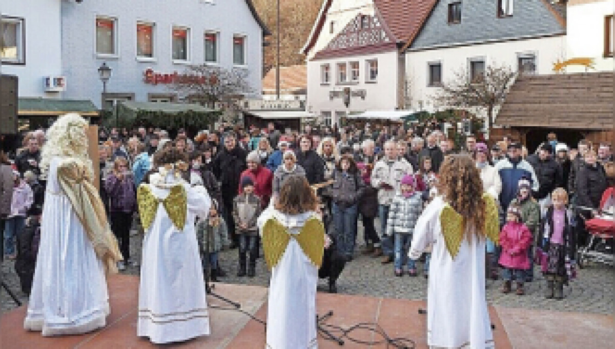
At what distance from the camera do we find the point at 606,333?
6758mm

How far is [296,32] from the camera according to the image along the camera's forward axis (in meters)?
66.1

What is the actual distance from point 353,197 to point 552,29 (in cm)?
2130

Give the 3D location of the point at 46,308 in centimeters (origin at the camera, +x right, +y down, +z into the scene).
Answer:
(-243, 125, 611)

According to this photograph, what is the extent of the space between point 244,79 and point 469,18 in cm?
1125

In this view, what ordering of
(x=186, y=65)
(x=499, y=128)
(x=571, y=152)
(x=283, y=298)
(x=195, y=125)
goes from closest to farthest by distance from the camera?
1. (x=283, y=298)
2. (x=571, y=152)
3. (x=499, y=128)
4. (x=195, y=125)
5. (x=186, y=65)

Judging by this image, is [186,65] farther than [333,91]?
No

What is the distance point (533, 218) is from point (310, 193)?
188 inches

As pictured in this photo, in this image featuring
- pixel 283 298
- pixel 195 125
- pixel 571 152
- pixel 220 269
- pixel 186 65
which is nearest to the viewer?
pixel 283 298

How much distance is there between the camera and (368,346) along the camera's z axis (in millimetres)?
6191

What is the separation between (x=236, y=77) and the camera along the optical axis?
3066cm

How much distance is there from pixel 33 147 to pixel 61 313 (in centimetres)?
565

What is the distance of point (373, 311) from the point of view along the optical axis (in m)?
7.30

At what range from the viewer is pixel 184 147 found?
1133 centimetres

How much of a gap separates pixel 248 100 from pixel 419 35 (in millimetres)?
9679

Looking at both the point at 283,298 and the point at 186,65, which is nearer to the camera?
the point at 283,298

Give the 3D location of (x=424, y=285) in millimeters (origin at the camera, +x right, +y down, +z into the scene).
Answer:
(1598, 1520, 8969)

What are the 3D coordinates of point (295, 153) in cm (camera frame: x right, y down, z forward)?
(-20, -36, 1111)

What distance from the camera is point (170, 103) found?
24094 mm

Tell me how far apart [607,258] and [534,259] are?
1227mm

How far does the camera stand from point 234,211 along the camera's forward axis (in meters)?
9.49

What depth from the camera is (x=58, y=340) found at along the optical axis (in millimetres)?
6098

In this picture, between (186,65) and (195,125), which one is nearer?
(195,125)
